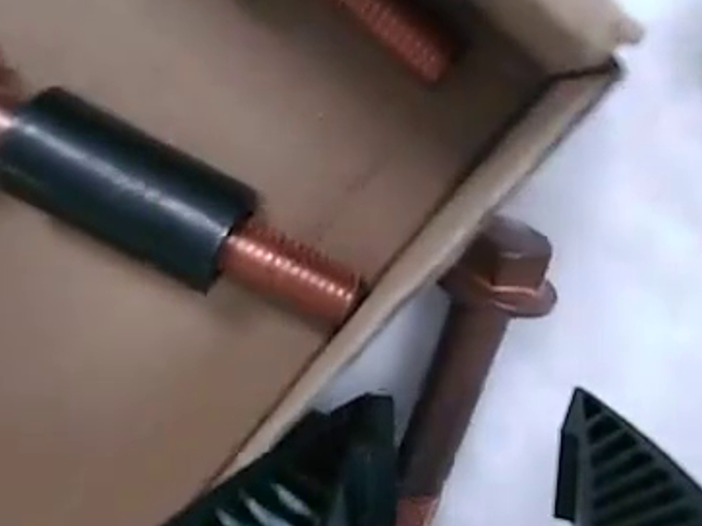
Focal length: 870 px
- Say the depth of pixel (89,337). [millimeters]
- ~166 mm
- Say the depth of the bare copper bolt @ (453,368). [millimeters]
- ~146 mm
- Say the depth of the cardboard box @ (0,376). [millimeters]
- ~172 mm
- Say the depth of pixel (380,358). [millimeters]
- ~156 mm
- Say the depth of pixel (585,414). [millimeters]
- ~125 mm
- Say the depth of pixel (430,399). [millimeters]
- ~150 mm
